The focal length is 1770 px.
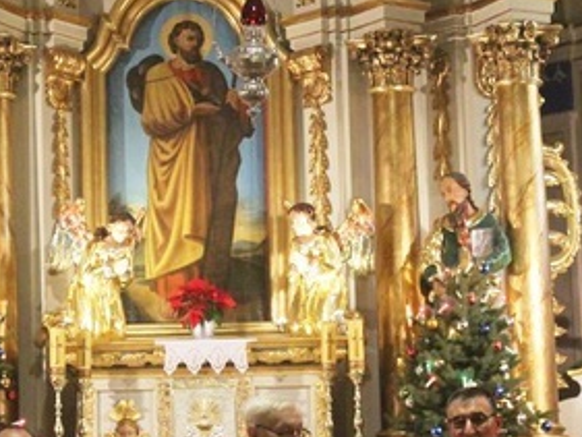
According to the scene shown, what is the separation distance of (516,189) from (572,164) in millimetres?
2043

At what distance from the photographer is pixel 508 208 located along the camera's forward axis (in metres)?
14.3

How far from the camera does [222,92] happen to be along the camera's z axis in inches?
582

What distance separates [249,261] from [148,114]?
1.51m

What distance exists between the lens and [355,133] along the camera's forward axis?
48.5 feet

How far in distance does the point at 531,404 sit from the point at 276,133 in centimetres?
308

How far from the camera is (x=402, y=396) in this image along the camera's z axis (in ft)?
44.4

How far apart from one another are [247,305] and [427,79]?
8.06 feet

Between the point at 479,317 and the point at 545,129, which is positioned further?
the point at 545,129

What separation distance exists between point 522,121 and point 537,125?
14 cm

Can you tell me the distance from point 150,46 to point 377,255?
2.60m

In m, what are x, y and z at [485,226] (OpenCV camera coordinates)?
(1.52, 0.07, 13.88)

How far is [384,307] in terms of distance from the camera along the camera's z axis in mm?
14366

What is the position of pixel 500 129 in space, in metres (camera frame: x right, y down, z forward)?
(1.70, -0.72, 14.46)

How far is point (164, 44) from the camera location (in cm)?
1488

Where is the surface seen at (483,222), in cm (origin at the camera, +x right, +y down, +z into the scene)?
(151, 3, 1390)

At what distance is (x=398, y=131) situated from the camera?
14599 millimetres

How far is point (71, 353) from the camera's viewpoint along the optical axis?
13680 mm

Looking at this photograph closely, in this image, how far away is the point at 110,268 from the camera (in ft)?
45.2
